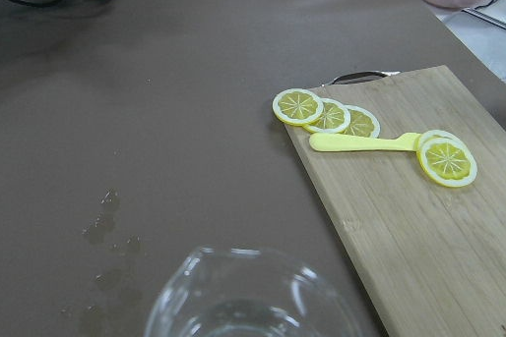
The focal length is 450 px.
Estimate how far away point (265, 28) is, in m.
0.672
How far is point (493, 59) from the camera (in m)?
0.747
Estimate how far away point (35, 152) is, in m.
0.509
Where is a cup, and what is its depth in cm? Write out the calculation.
Position in the image: (229, 299)
Opposite edges: (157, 300), (342, 300)
Size in pixels = 342 - 157 = 185 px
True size ≈ 16.4 cm
Distance from the camera = focal length · true size / size in pixels = 450 · 16.4 / 185 = 39.9 cm
